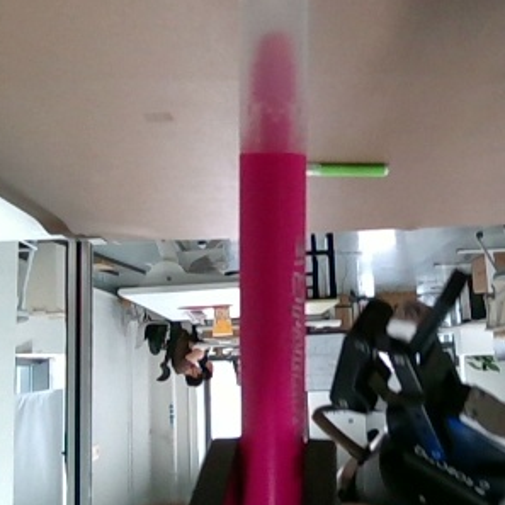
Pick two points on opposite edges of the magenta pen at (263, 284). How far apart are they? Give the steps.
Physical size: about 1.4 cm
Endpoints: (240, 284), (305, 284)
Apparent size = 305 - 240 = 65 px
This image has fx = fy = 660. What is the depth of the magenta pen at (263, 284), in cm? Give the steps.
Distance from the camera = focal length * physical size / apparent size = 660 * 1.4 / 65 = 14.2 cm
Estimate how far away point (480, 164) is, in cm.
93.6
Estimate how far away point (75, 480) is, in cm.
124.4
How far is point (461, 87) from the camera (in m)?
0.658
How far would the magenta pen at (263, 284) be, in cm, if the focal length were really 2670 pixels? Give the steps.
Distance from the camera = focal length * physical size / apparent size = 2670 * 1.4 / 65 = 57.5 cm
